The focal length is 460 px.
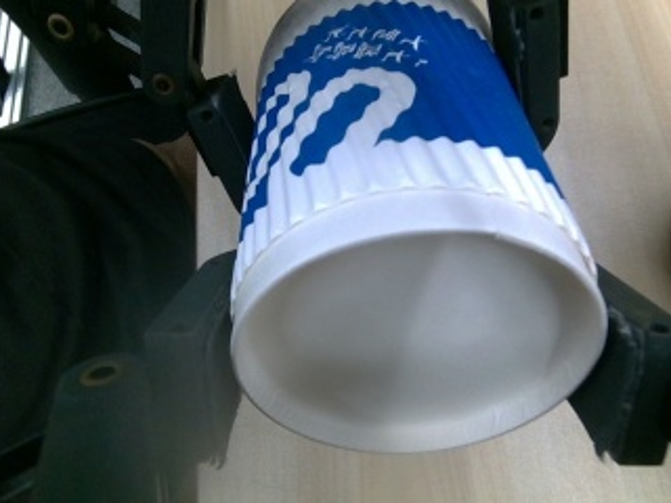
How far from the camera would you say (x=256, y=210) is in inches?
2.71

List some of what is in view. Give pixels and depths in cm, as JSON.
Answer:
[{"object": "cup", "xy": [414, 315], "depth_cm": 6.9}]

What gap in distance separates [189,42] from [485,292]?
0.083 metres

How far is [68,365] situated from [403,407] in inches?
7.43

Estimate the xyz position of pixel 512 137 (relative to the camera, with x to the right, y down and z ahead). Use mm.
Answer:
(27, -17, 68)

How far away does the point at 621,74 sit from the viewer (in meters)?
0.182

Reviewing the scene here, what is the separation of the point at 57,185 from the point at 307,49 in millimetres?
239

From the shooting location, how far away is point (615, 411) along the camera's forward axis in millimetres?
72

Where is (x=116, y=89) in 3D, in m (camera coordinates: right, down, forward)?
(-0.225, -0.167, 0.475)

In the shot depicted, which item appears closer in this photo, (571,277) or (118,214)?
(571,277)

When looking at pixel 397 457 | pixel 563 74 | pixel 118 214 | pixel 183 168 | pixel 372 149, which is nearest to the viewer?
pixel 372 149

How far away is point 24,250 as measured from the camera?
23.2 cm

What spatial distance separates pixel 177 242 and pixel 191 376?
22.2 centimetres

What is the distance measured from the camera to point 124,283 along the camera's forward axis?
24.7cm

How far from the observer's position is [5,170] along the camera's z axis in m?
0.258

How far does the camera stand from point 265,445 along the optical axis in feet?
0.539

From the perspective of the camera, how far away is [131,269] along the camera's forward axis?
0.252 metres

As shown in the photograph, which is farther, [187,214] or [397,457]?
[187,214]
